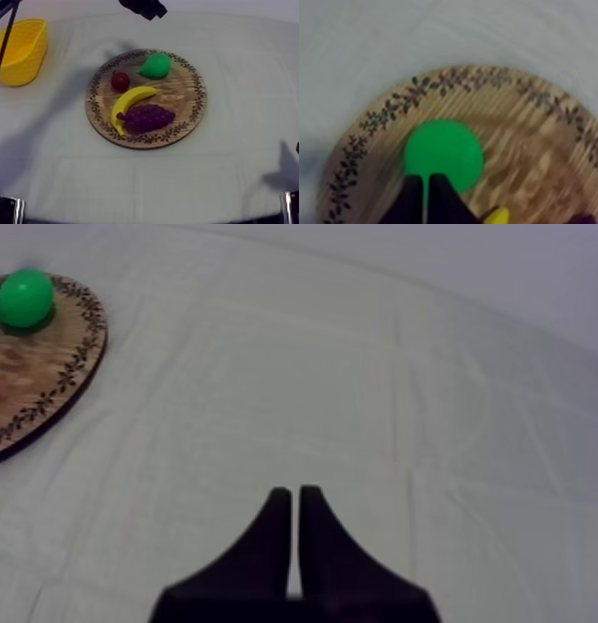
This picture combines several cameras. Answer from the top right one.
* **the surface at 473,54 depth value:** 35.9 cm.
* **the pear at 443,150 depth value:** 28.1 cm.
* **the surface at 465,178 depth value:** 28.6 cm.
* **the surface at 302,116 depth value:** 34.1 cm.
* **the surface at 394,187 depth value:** 33.2 cm.
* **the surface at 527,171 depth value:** 34.4 cm.
